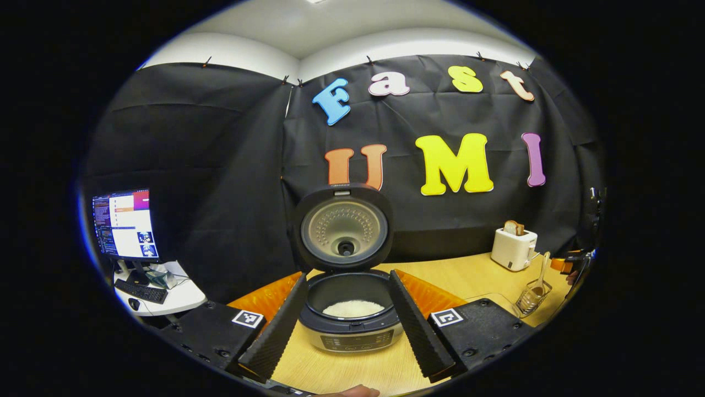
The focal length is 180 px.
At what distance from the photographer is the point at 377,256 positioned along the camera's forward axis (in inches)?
14.99

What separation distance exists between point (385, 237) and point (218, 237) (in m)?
0.771

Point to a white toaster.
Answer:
(513, 247)

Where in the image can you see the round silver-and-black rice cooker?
(350,320)

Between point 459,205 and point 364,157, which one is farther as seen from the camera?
point 364,157

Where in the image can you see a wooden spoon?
(541,267)

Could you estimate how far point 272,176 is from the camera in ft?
2.952

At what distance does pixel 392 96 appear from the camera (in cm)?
71.8

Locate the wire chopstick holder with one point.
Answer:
(530, 299)

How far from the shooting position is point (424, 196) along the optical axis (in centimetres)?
68.9

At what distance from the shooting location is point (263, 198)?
851 millimetres

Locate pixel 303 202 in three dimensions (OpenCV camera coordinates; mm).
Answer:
(-96, 4, 336)

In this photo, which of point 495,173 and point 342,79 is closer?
point 495,173

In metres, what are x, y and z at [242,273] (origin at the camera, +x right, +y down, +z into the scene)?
(-0.570, 0.433, 0.709)

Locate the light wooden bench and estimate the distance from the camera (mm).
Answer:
[451,276], 511 mm

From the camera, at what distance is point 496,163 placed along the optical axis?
20.86 inches

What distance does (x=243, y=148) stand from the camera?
752 mm

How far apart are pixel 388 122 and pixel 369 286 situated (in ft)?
2.532

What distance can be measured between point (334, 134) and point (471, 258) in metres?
0.980

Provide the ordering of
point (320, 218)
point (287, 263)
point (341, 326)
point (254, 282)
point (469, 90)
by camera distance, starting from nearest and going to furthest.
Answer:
1. point (341, 326)
2. point (320, 218)
3. point (469, 90)
4. point (254, 282)
5. point (287, 263)

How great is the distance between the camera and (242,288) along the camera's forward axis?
68.7 centimetres

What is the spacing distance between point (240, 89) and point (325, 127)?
0.606 metres
